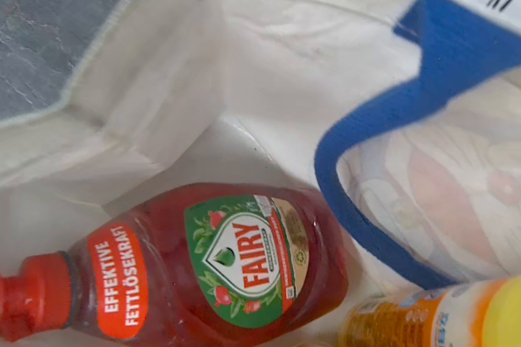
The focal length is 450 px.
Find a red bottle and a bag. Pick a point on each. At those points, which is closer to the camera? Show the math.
Red bottle: pixel (213, 268), depth ≈ 23.7 cm
Bag: pixel (381, 115), depth ≈ 18.7 cm
Comparison: 18.7 < 23.7
Answer: bag
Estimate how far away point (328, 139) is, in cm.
23.0
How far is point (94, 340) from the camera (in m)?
0.231
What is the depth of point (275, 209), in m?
0.272
